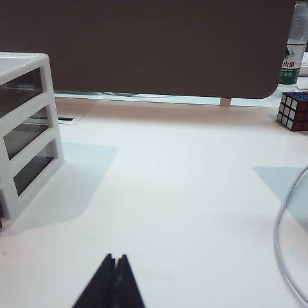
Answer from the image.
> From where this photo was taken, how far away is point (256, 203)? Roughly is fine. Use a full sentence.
Point (256, 203) sits 38 cm from the camera.
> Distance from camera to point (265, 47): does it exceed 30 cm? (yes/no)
yes
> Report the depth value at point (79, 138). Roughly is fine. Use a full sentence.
Measured from the camera, point (79, 138) is 52 cm away.
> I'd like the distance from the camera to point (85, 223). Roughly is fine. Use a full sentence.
From the viewpoint of this photo, point (85, 223) is 33 cm away.
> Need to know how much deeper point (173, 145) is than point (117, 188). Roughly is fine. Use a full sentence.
From the camera, point (173, 145) is more distant than point (117, 188) by 11 cm.
